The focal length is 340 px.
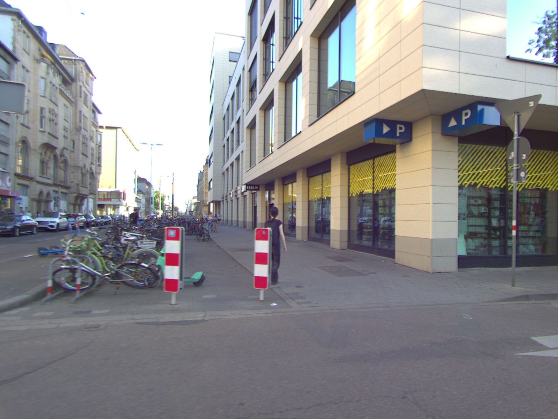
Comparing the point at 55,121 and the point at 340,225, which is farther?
the point at 55,121

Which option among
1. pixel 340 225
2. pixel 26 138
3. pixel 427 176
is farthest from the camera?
pixel 26 138

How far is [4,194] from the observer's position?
34.2 metres

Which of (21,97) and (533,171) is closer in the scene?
(21,97)

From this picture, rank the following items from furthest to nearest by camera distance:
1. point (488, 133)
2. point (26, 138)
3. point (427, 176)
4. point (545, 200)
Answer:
point (26, 138) → point (545, 200) → point (488, 133) → point (427, 176)

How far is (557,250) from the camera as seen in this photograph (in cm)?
1015

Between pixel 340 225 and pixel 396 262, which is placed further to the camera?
pixel 340 225

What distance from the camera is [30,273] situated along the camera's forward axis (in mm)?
7005

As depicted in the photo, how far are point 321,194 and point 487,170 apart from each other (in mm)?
7681

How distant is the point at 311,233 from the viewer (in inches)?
719

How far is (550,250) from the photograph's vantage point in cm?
1029

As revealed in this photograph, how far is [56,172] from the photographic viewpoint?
4772 cm

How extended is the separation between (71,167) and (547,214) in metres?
57.9

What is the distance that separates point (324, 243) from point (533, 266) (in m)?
7.54

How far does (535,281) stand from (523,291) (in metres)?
1.21

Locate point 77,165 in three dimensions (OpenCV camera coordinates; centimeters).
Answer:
(-3080, -650, 5266)

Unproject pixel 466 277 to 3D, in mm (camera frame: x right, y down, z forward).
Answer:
(4160, 1452, 7606)

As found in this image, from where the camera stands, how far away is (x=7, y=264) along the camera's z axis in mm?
8245

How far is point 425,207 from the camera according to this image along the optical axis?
8697 millimetres

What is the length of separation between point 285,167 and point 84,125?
50.2 m

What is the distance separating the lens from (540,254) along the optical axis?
10.0 meters

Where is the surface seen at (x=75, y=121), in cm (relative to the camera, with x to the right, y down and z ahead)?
(-3092, -1280, 5235)

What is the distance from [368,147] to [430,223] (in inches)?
165
